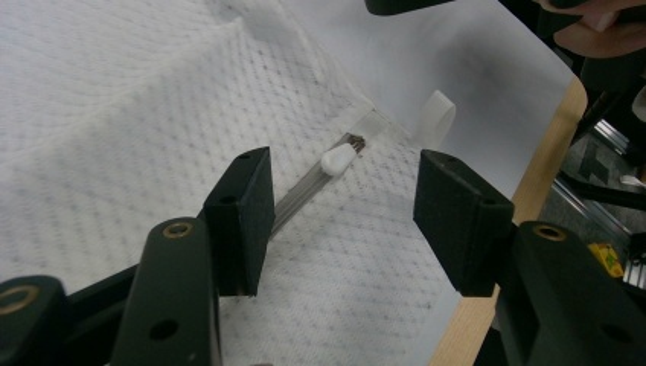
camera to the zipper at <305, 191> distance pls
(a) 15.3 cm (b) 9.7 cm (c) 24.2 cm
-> a
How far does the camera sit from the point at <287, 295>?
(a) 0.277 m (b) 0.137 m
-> b
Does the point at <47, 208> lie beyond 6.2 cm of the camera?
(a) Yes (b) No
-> a
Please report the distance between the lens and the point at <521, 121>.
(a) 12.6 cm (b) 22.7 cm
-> b
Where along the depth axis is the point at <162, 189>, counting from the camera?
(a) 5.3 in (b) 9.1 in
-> a
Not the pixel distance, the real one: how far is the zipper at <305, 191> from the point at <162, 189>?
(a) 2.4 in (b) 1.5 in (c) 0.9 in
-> a
